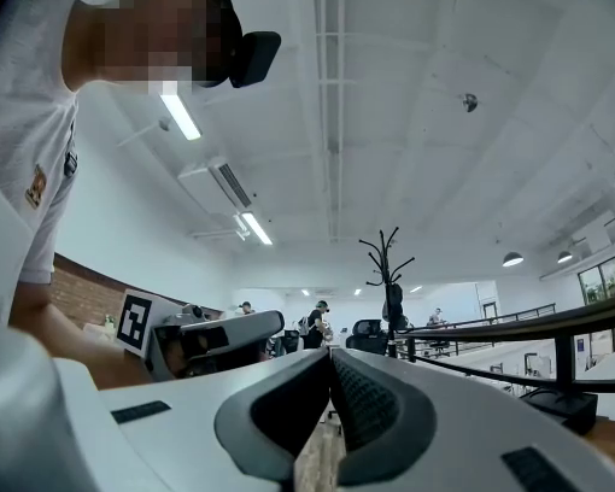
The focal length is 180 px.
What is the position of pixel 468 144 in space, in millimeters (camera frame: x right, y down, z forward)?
(3384, -2293, 2788)

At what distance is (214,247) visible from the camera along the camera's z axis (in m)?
5.979

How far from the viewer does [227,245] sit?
6507 millimetres

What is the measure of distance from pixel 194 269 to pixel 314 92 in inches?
212.25

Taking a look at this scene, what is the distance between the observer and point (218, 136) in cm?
311.4

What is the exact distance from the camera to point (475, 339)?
0.742m

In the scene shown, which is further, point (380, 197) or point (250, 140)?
point (380, 197)

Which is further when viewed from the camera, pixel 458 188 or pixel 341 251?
pixel 341 251

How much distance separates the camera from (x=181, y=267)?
15.249 ft

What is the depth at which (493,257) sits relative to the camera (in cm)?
515.6

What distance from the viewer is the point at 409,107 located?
8.343 ft

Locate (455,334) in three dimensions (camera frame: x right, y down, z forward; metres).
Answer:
(1.019, 0.612, 0.938)

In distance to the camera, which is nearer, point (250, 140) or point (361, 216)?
point (250, 140)

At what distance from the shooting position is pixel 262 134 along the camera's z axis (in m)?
3.187

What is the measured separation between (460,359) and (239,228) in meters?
7.984

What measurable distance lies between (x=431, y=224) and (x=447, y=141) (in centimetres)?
311.6

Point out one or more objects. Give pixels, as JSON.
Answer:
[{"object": "dark railing", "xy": [567, 338]}]

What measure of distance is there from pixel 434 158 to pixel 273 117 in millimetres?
3491
